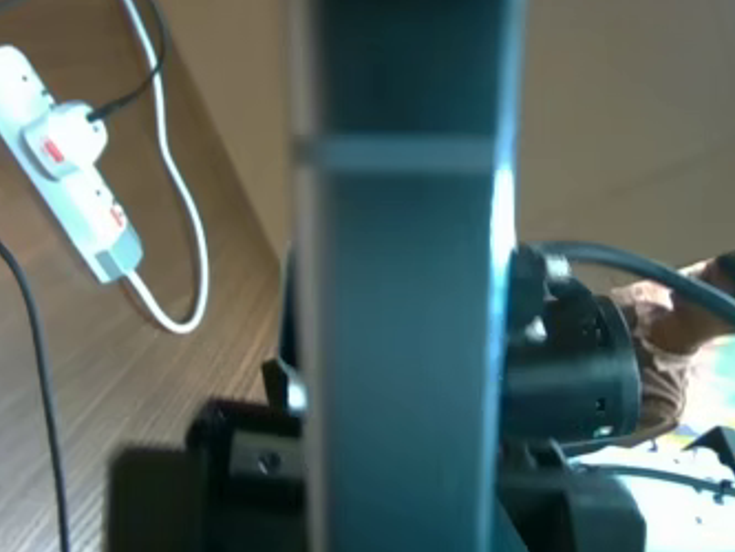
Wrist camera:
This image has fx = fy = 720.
Say the depth of point <252, 462>. Answer in centimetres. Estimated at 18.3 cm.
Camera-to-point <592, 100> range? Answer in centimetres. The depth is 89.7 cm.
Please report the distance between the lens and point <133, 387>. Answer in centimetres. 63.1 cm.
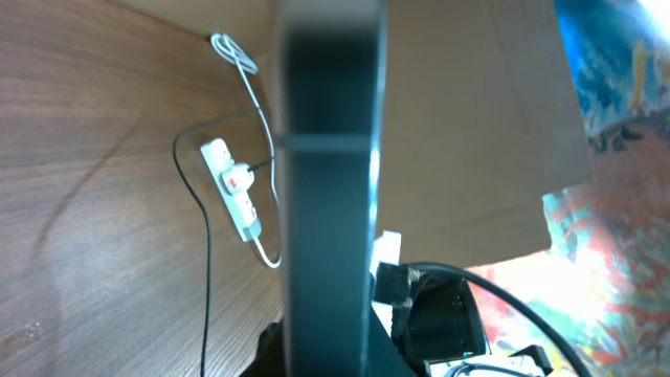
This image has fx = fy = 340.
Say the depth of point <58, 110>. Answer in centimetres. Estimated at 38.1 cm.
Camera-to-point <553, 127> range? Answer in centimetres. The depth is 88.6 cm.
Please report the distance between the lens and point <160, 157>. Answer in centimetres. 51.5 cm.
